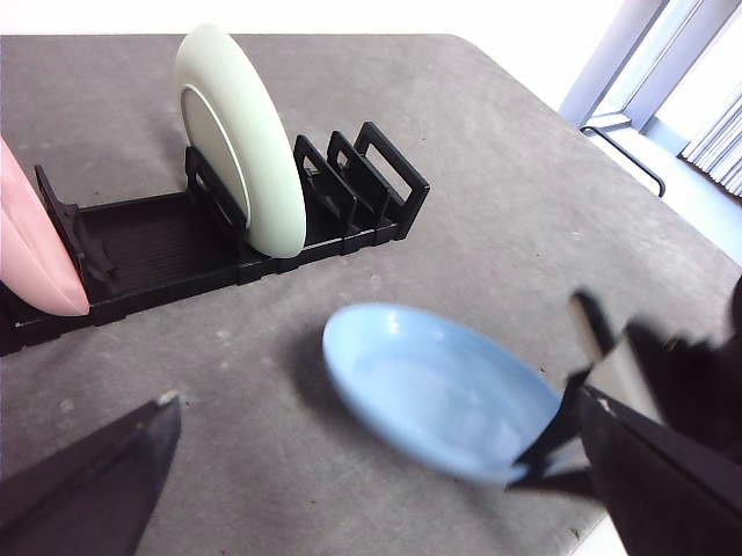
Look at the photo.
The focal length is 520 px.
How much reach is still needed along the approach axis to get level with the long black plastic dish rack near (222, 249)?
37.5 cm
What lateral and vertical jog brings the TCP onto the line toward the round pale-green plate near (242, 138)?
9.8 cm left and 3.3 cm up
Measure the sideways offset of the long black plastic dish rack near (222, 249) from the jaws.
15.2 cm left
What is the remaining forward travel for the fingers to reach the round pale-green plate near (242, 138)?
27.7 cm
